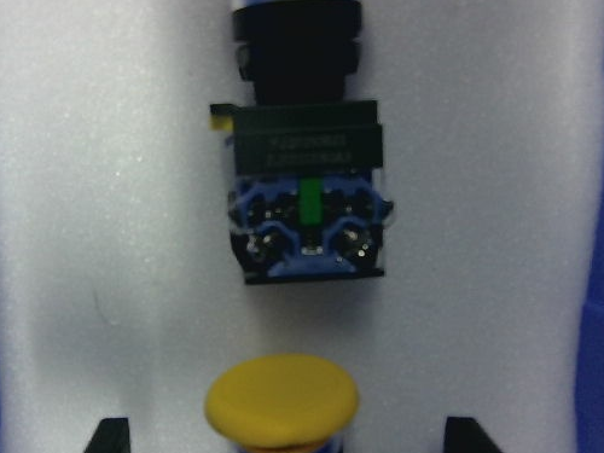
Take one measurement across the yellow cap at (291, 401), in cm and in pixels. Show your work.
True size ≈ 3.8 cm
Opposite edges: (205, 401), (358, 401)
Size in pixels = 358 − 205 = 153 px
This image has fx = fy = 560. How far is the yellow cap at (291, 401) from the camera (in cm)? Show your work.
Depth = focal length × true size / size in pixels = 560 × 3.8 / 153 = 13.9 cm
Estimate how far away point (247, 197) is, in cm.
12.4
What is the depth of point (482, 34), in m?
0.148
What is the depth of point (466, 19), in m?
0.147
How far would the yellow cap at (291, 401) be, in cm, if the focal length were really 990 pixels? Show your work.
Depth = focal length × true size / size in pixels = 990 × 3.8 / 153 = 24.6 cm
